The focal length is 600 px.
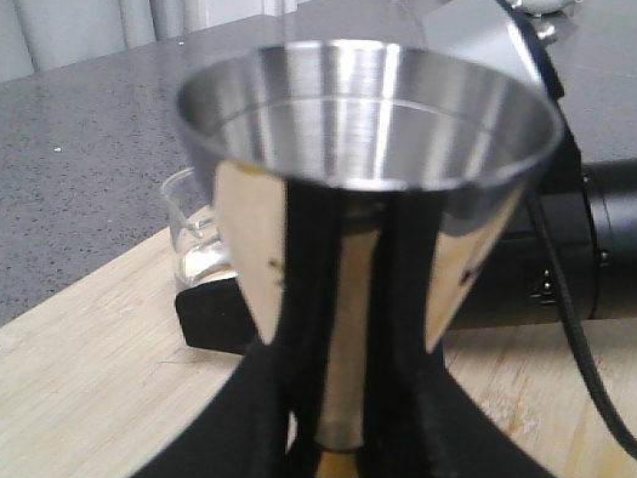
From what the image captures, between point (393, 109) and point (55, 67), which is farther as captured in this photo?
point (55, 67)

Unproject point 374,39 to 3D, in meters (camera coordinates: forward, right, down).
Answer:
(0.720, 0.069, -0.246)

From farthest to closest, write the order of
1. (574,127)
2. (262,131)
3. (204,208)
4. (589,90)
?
(589,90)
(574,127)
(204,208)
(262,131)

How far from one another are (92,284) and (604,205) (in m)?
0.21

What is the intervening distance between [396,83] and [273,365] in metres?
0.05

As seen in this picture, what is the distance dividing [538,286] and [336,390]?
5.32 inches

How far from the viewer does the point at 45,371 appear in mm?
229

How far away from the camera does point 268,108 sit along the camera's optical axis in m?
0.10

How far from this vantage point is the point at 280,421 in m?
0.08

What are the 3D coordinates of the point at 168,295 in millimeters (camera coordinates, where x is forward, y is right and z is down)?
(268, -66, 24)

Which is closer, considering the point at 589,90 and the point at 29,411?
the point at 29,411

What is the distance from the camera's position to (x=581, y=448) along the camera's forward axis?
0.20m

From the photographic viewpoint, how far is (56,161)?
1.370 feet

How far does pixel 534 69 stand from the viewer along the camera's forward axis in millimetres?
159

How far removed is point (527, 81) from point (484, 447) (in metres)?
0.12

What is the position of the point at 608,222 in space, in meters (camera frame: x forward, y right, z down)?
(0.188, 0.092, -0.005)

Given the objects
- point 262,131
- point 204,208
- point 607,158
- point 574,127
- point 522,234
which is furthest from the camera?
point 574,127

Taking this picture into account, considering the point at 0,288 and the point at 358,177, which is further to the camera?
the point at 0,288

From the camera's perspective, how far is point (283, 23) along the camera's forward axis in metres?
0.77

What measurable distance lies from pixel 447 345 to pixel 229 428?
0.18 m

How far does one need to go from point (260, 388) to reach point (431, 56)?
62 mm

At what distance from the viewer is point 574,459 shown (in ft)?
0.65

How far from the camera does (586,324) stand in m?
0.25
